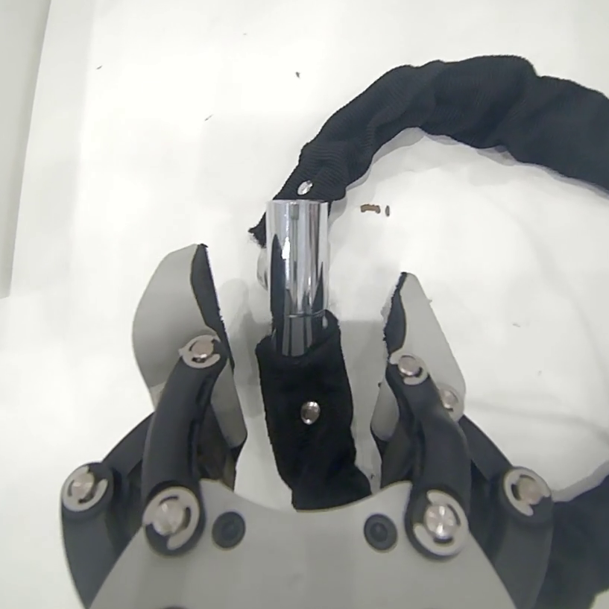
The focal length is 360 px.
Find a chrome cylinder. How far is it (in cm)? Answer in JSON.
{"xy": [296, 225], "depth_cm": 10.9}
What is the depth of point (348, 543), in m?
0.057
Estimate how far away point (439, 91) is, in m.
0.131
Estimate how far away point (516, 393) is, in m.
0.120
